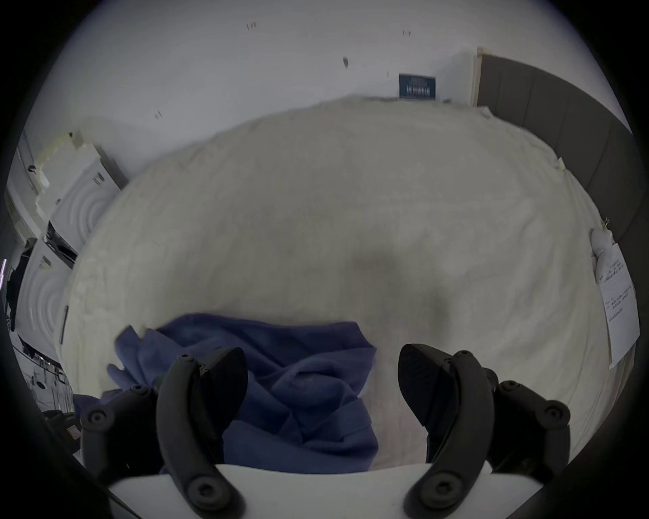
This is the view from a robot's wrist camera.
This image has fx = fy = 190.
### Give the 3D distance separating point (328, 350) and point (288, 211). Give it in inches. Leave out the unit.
6.6

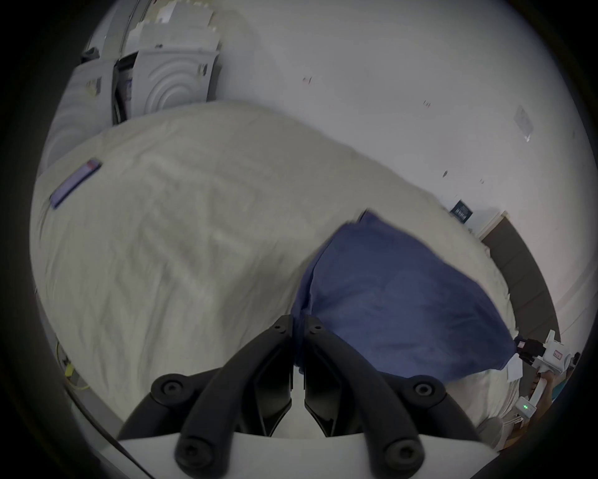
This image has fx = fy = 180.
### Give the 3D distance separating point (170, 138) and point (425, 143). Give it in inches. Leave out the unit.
46.5

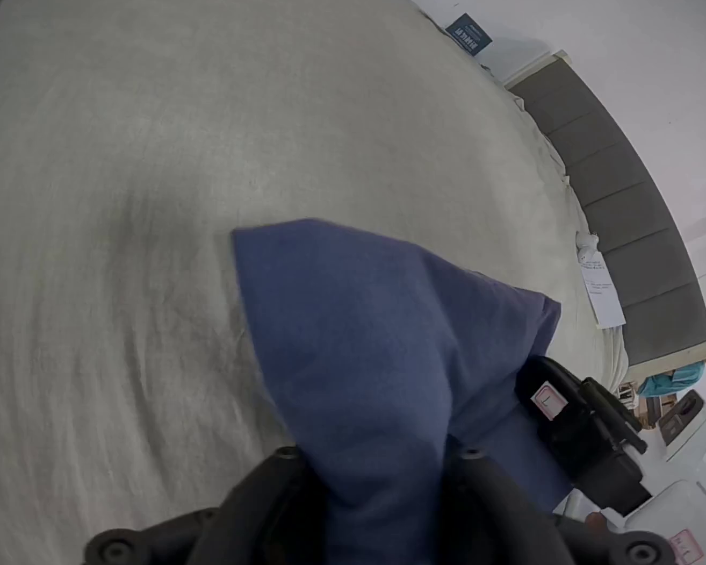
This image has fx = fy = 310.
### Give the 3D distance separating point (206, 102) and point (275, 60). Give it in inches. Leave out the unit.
3.0

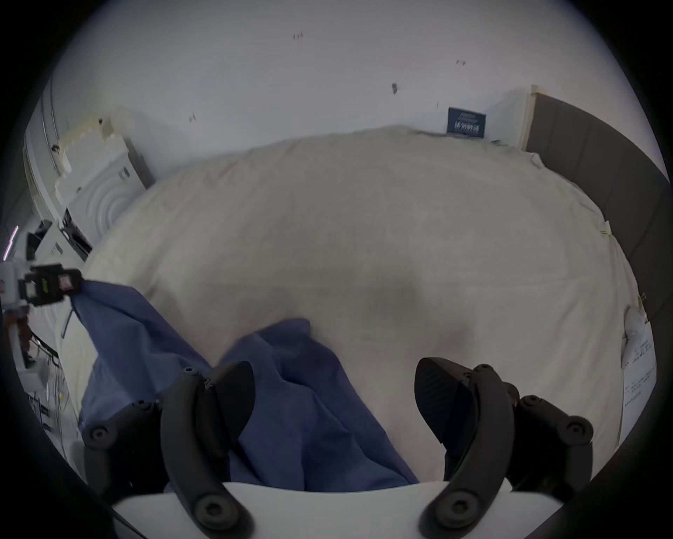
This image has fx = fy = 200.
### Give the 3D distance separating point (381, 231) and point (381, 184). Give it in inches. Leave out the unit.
5.1

